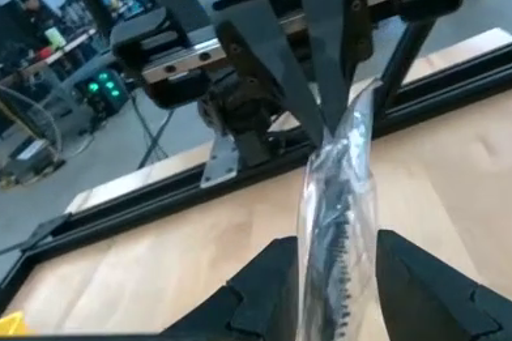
* **side shift to align with the yellow bin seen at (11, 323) (inches; use signs: + is right):** -10.8
* **gripper-frame up/down to the yellow bin (inches; count up as positive):** -8.3
* **fingertip approach offset of the yellow bin (inches):** 8.7
